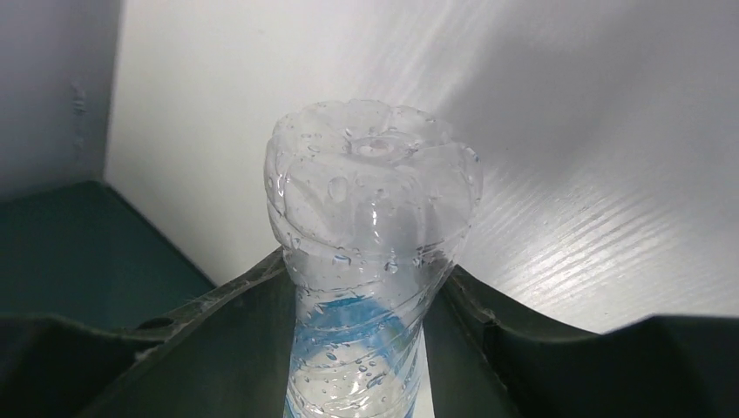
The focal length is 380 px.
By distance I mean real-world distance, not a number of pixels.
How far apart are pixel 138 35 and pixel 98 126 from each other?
112 millimetres

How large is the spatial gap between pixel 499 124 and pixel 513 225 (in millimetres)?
50

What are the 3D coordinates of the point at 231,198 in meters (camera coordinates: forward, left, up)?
(0.278, 0.100, 0.006)

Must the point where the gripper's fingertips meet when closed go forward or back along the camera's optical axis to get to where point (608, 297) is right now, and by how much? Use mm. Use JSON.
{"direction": "forward", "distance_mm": 23}

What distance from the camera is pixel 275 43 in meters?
0.21

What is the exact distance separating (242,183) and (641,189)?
22.9 cm

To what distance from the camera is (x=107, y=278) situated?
29.2cm

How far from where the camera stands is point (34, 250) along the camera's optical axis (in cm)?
28.2

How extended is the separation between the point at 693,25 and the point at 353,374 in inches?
6.35

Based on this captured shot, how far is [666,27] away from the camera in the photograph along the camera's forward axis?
12.8 cm

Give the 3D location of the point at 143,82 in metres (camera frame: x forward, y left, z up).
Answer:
(0.273, 0.164, 0.092)

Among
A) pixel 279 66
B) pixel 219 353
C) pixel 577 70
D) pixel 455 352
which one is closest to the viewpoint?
pixel 219 353

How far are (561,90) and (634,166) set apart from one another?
42 mm

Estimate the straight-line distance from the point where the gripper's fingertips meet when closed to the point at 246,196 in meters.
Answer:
0.15

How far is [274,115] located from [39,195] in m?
0.24

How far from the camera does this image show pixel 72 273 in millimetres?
282

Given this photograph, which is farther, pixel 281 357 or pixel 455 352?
pixel 281 357

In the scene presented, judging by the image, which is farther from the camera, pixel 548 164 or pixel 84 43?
pixel 84 43

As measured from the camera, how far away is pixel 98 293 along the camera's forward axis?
281 millimetres

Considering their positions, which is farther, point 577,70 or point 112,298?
point 112,298

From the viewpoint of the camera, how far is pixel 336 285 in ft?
0.37

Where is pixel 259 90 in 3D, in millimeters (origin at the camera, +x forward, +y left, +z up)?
(224, 64, 70)

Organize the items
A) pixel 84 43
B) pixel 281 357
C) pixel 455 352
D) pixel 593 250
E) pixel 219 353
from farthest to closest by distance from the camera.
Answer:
1. pixel 84 43
2. pixel 593 250
3. pixel 281 357
4. pixel 455 352
5. pixel 219 353

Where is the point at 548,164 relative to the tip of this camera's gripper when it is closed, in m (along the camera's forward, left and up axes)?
(0.014, -0.082, 0.037)

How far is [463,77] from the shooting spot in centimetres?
16.6

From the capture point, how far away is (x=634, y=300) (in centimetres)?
16.7

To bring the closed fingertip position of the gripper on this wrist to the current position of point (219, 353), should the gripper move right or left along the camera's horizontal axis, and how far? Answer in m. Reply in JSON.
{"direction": "left", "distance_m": 0.023}
